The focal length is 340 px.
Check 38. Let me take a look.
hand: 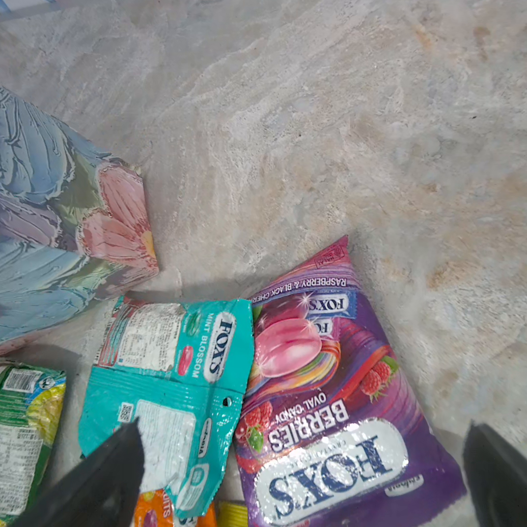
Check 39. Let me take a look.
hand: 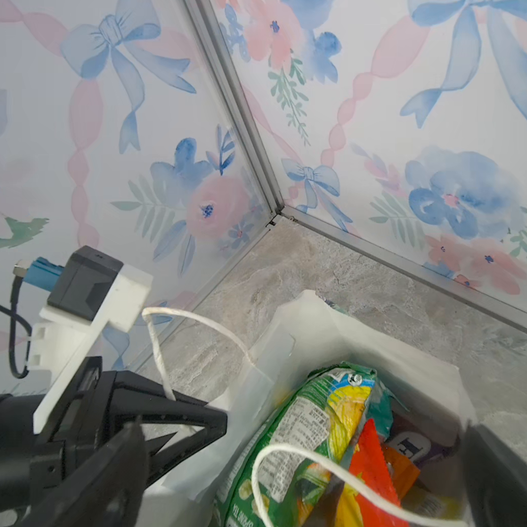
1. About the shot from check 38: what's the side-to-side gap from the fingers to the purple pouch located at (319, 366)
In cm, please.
It comes to 1.1 centimetres right.
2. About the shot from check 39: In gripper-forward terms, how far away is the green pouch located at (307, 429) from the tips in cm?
Looks like 11.6 centimetres.
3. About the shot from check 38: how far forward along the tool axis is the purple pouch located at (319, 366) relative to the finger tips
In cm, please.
The purple pouch located at (319, 366) is 10.0 centimetres ahead.
